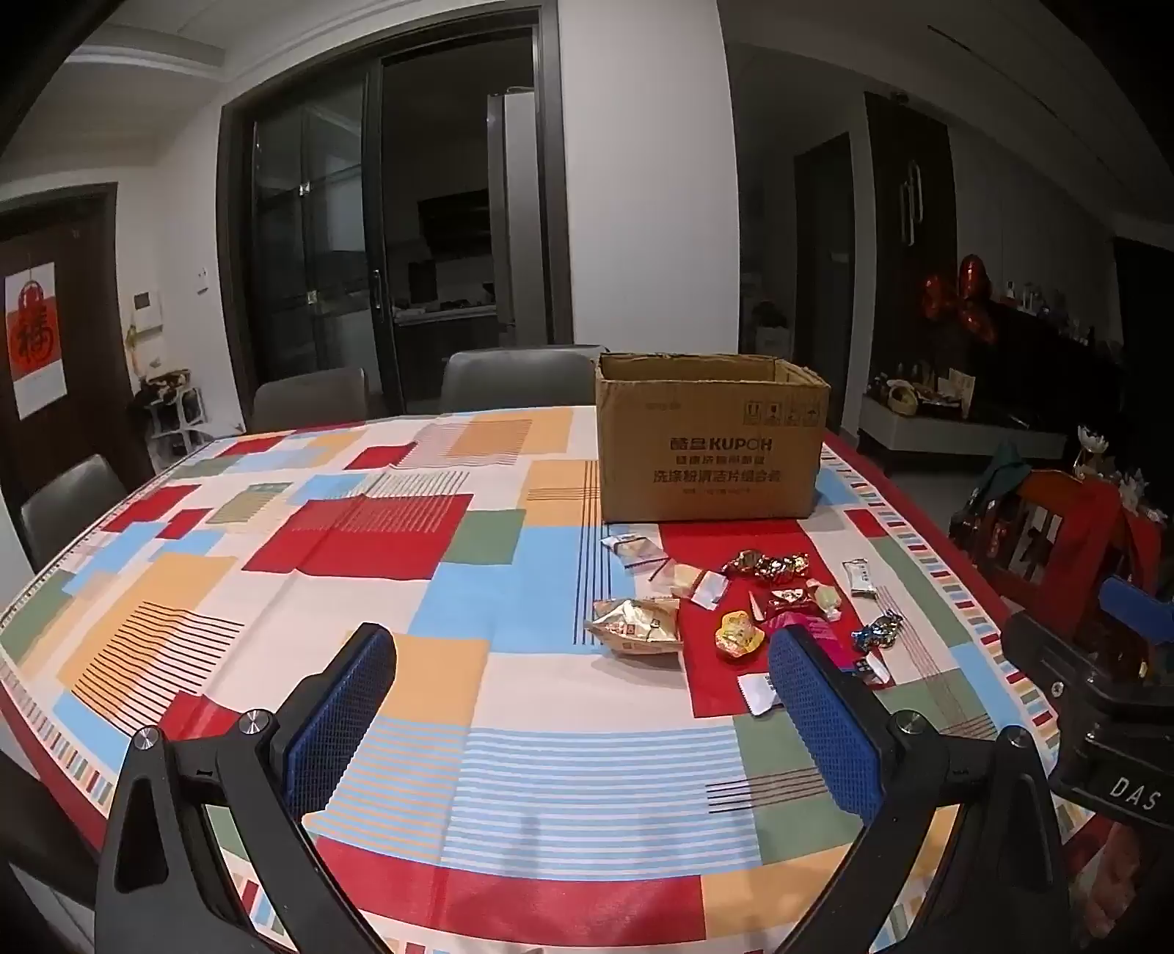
[request] How far away from the viewer does the brown cardboard box sit?
A. 0.417 meters B. 0.271 meters
[reply] A. 0.417 meters
[request] Give me the longest visible dimension of the gold packet @ (642, 627).
A. 0.099 meters B. 0.062 meters
[reply] B. 0.062 meters
[request] Set the gripper width for the gold packet @ (642, 627): how wide is it?
A. 0.138 meters B. 0.058 meters C. 0.089 meters D. 0.037 meters
[reply] D. 0.037 meters
[request] I'd like to know the distance between the brown cardboard box @ (698, 435) and the gold packet @ (642, 627).
A. 0.206 meters B. 0.314 meters C. 0.478 meters
[reply] A. 0.206 meters
[request] depth of the gold packet @ (642, 627)
A. 1.316 meters B. 2.801 meters C. 0.290 meters D. 0.618 meters
[reply] C. 0.290 meters
